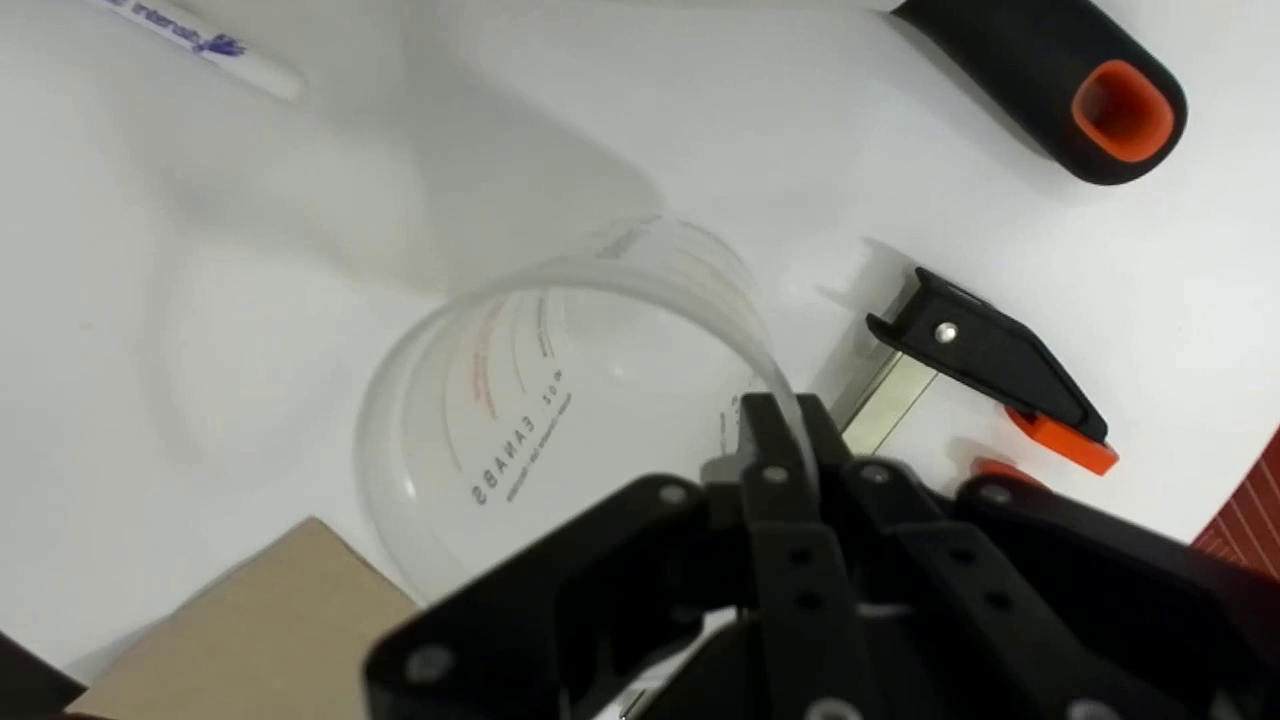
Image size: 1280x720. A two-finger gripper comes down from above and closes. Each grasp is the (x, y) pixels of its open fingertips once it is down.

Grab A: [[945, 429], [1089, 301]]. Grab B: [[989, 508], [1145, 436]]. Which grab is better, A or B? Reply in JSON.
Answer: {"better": "A", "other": "slips"}

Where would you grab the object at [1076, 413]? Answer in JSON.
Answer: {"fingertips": [[957, 403], [1053, 302]]}

